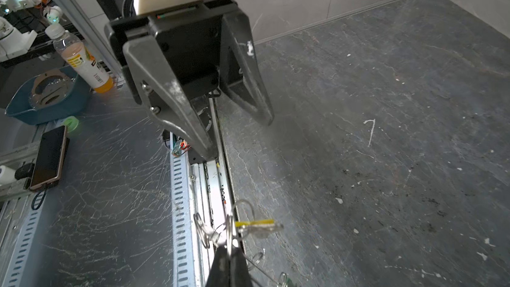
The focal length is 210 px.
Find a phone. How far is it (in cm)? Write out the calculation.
Location: (52, 145)
Opposite edges: (43, 188), (58, 126)
Size in the image = √((58 − 43)² + (188 − 126)²) = 64 px
Actual size ≈ 16.8 cm
Distance = focal length × actual size ÷ size in the image = 210 × 16.8 ÷ 64 = 55.1 cm
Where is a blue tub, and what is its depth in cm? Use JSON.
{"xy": [73, 104], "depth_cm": 62.2}
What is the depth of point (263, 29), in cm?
70.5
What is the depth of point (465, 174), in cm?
36.5
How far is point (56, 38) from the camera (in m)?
0.54
